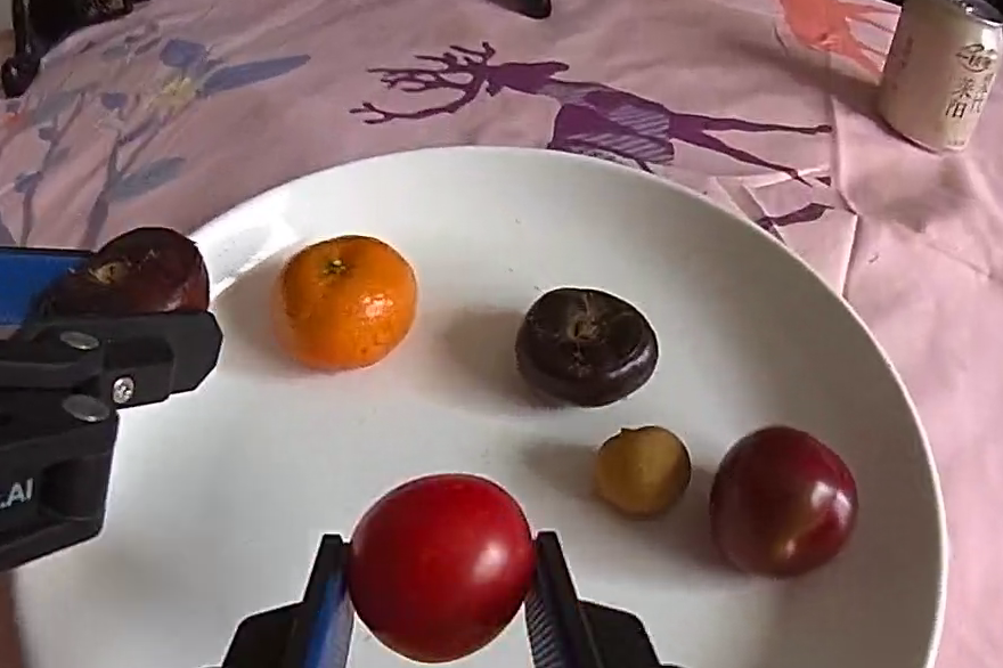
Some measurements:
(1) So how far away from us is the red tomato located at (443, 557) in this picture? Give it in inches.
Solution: 4.1 in
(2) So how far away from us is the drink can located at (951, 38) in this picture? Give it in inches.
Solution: 10.3 in
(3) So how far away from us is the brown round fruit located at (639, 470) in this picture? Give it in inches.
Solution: 6.9 in
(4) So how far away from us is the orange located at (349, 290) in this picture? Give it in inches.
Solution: 7.9 in
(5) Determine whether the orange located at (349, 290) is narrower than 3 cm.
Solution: no
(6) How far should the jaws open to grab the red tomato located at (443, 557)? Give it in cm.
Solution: 3.2 cm
